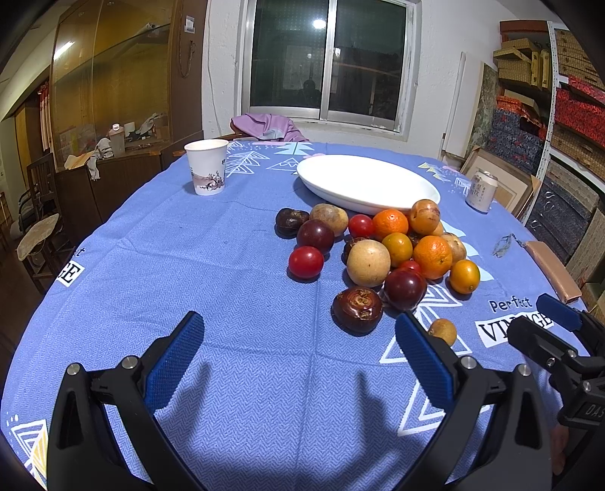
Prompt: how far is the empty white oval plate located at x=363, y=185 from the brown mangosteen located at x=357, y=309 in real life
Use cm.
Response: My estimate is 30.8 cm.

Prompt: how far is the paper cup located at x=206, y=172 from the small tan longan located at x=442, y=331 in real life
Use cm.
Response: My estimate is 37.0 cm.

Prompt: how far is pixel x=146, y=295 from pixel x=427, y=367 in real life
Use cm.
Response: My estimate is 22.4 cm.

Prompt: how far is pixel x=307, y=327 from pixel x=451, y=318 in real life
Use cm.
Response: My estimate is 14.5 cm.

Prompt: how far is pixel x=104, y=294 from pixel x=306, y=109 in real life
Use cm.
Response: My estimate is 159.7 cm.

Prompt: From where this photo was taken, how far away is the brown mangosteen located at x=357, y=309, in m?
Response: The depth is 0.174 m.

